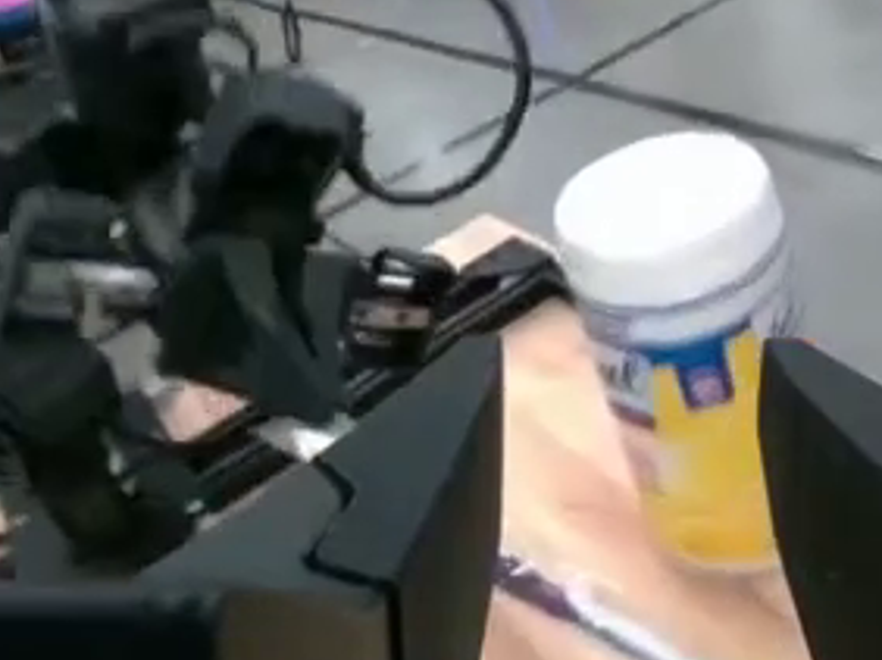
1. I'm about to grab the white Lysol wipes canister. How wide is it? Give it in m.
about 0.095 meters
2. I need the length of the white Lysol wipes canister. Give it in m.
about 0.219 meters
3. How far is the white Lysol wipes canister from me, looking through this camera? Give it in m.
about 0.455 meters
